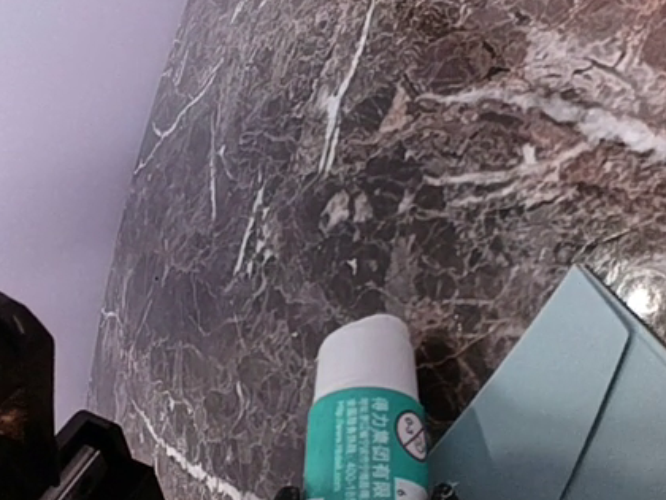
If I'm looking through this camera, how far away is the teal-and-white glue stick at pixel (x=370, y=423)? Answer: 0.092 m.
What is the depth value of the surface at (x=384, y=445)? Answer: 0.089 m.
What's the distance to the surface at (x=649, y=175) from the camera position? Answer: 0.079 m.
